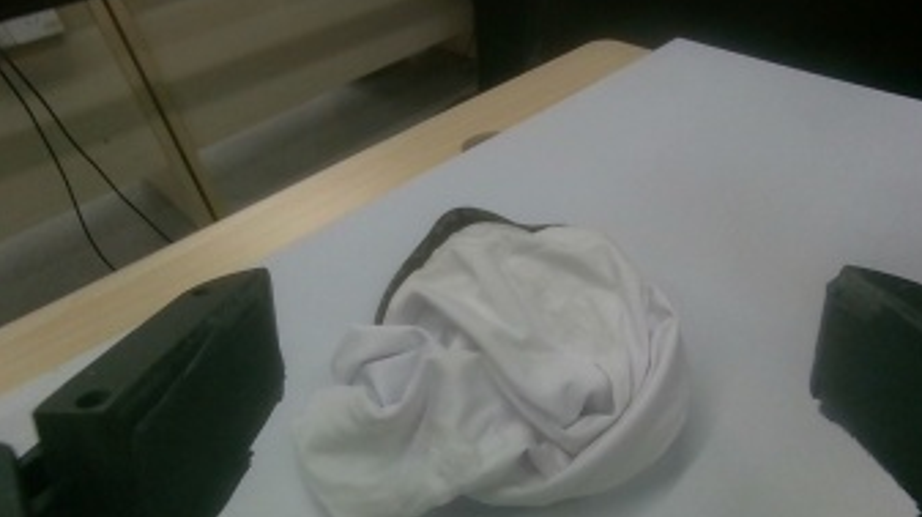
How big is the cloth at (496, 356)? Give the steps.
Physical span ≈ 16.1 cm
Opposite edges: (317, 388), (676, 326)
Span in the image = √((676 − 317)² + (388 − 326)²) = 364 px
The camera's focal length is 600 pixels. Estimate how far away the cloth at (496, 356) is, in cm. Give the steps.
Distance from the camera = focal length × physical span / span in the image = 600 × 16.1 / 364 = 26.5 cm
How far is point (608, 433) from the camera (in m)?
0.229
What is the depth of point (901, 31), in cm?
63.2
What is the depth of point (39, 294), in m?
1.267
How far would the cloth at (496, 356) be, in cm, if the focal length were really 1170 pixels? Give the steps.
Distance from the camera = focal length × physical span / span in the image = 1170 × 16.1 / 364 = 51.8 cm
